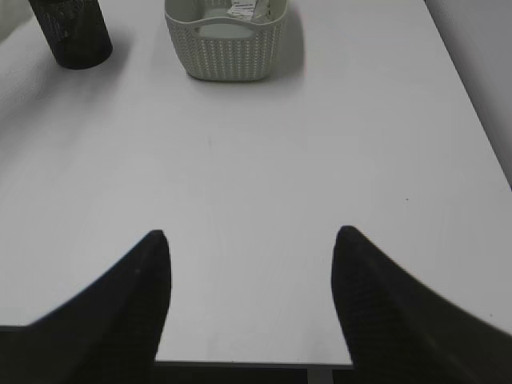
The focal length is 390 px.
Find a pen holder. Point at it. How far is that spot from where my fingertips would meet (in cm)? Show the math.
Where the fingertips would meet: at (254, 259), depth ≈ 12.1 cm
Pen holder: at (70, 33), depth ≈ 49.4 cm
Forward = object depth − fingertip depth = 49.4 − 12.1 = 37.3 cm
Right of the fingertips ≈ -23.2 cm
Down from the fingertips ≈ -20.5 cm
Distance = √(forward² + right² + down²) = √(37.3² + (-23.2)² + (-20.5)²) = 48.5 cm
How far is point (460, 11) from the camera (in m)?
0.545
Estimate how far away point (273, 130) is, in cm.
45.8
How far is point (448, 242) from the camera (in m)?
0.367
